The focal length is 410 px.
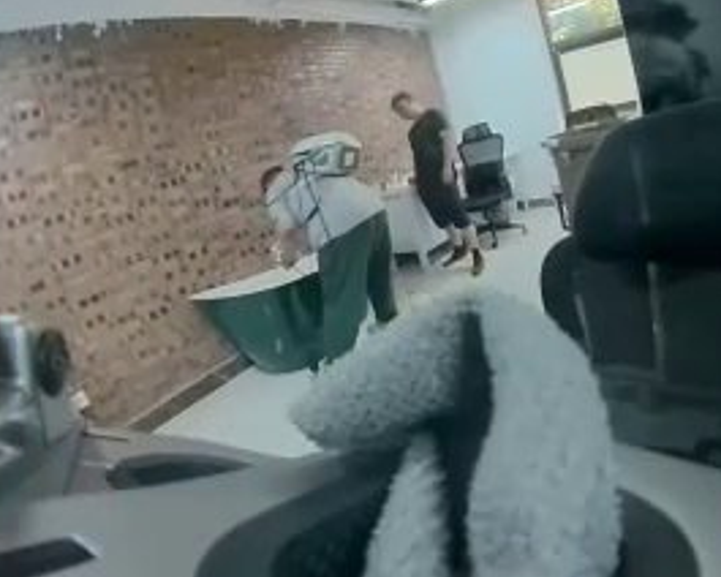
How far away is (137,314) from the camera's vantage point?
2646mm

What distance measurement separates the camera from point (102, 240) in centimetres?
250.0

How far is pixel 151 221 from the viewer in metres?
2.717

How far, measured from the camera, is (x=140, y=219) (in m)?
2.671
